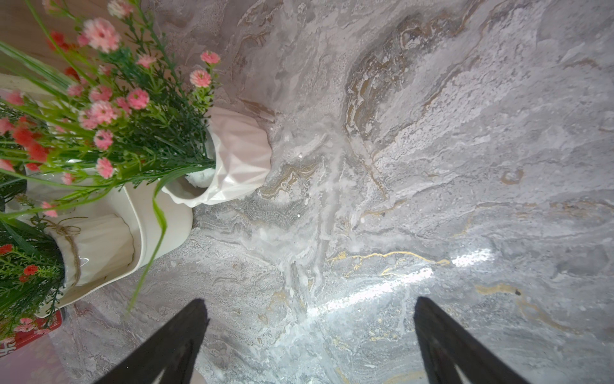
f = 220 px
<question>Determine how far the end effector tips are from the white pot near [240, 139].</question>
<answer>Roughly 15.1 cm</answer>
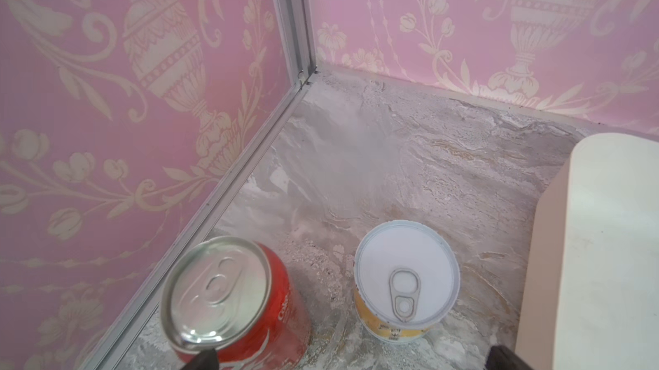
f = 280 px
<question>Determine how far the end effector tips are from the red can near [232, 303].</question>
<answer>Roughly 7.1 cm</answer>
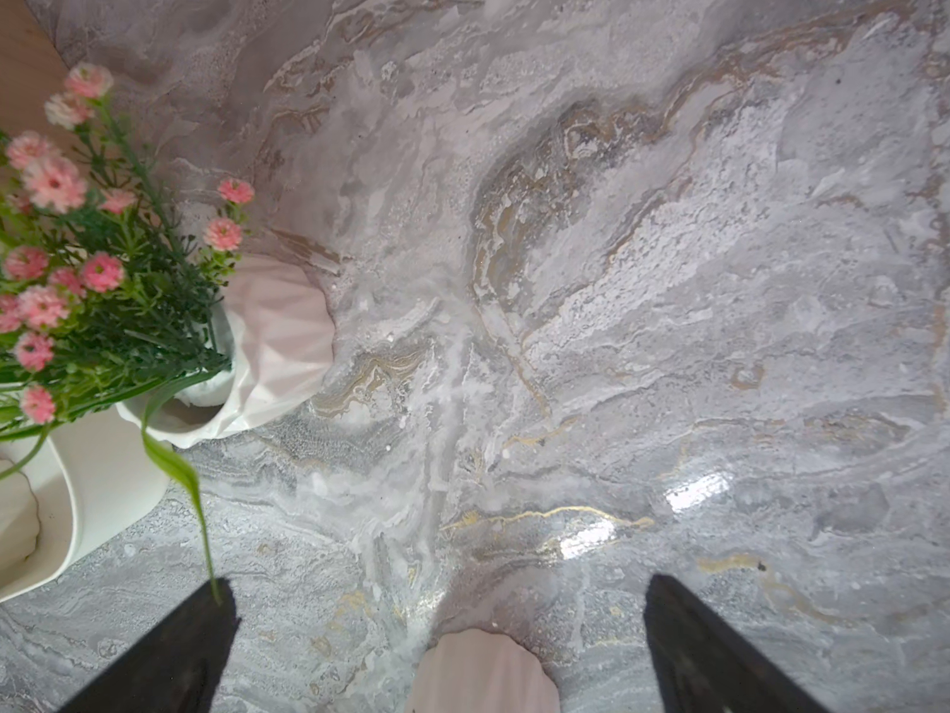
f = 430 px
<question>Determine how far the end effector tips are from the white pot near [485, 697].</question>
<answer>Roughly 16.8 cm</answer>
